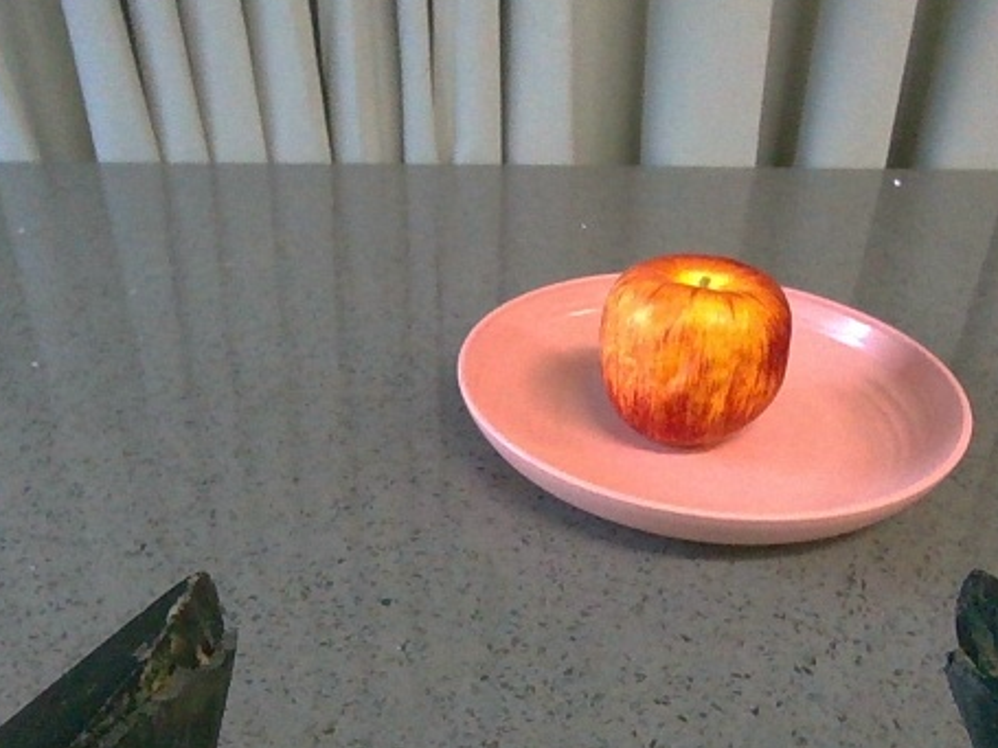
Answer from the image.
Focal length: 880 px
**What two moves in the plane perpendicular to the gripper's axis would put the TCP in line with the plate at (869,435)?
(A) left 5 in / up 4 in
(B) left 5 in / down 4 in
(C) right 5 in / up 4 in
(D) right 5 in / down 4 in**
(D) right 5 in / down 4 in

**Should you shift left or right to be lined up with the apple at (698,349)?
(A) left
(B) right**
(B) right

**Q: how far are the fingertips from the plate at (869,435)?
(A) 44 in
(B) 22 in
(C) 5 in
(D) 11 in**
(D) 11 in

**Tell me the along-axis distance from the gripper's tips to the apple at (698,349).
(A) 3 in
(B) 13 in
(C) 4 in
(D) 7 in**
(D) 7 in

